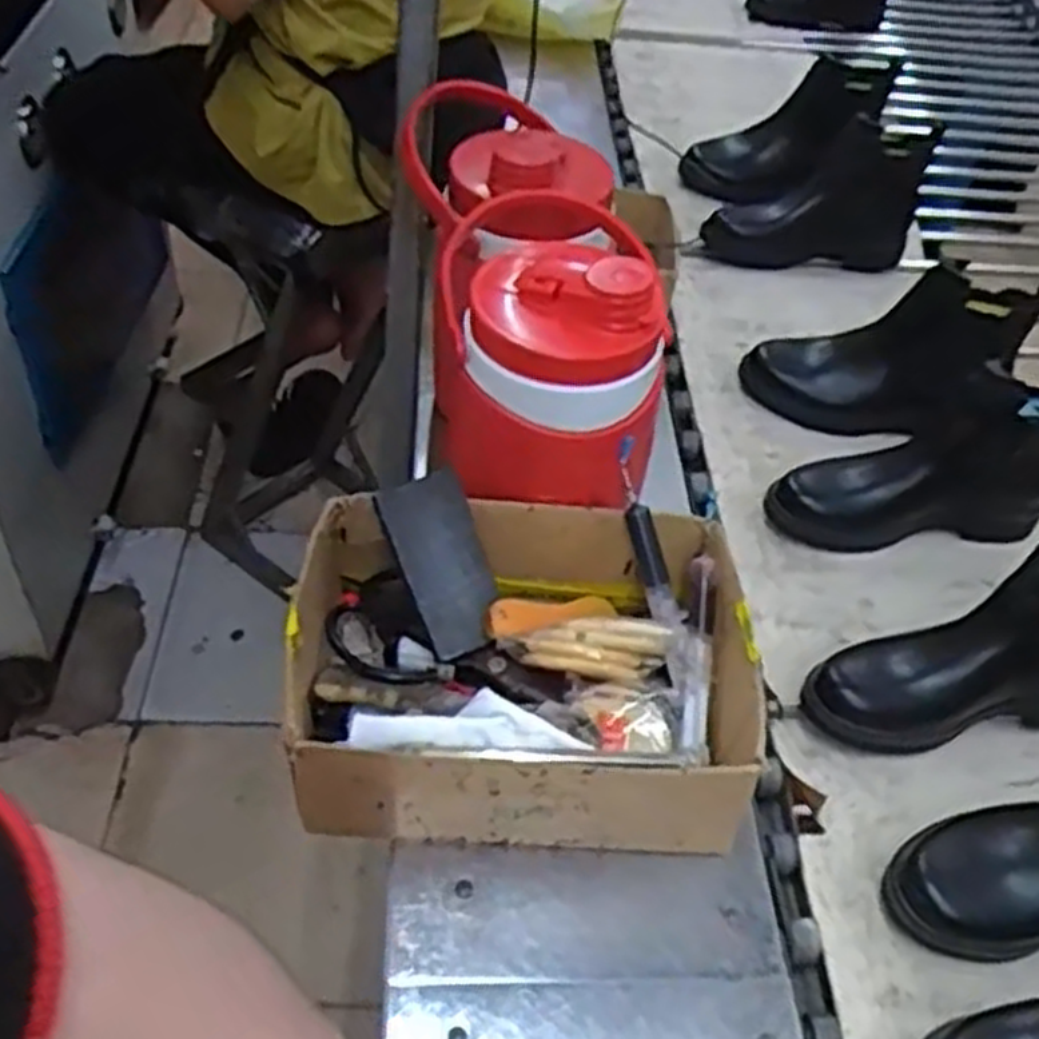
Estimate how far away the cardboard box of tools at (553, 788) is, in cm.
67.6
